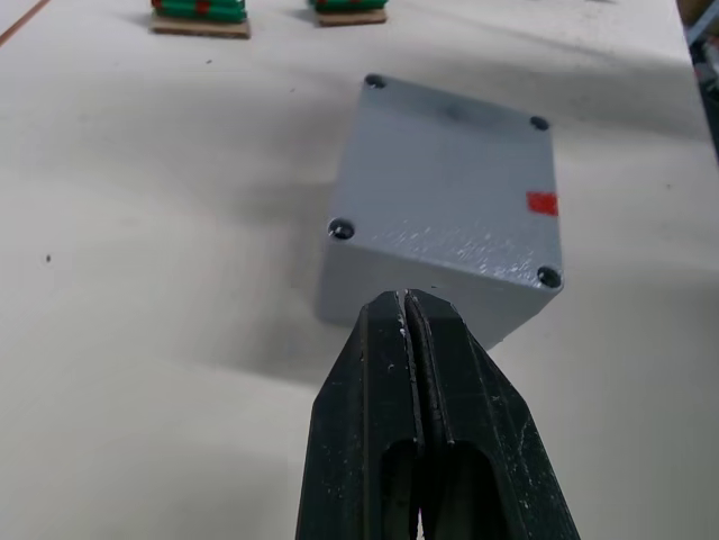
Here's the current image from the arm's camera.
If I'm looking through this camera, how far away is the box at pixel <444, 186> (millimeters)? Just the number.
137
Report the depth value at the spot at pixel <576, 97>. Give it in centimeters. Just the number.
26.0
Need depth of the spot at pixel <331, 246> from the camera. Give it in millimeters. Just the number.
116
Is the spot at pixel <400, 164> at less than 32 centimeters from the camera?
yes
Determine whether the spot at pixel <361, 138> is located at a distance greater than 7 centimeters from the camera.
yes
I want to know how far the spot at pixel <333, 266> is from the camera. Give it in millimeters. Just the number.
124
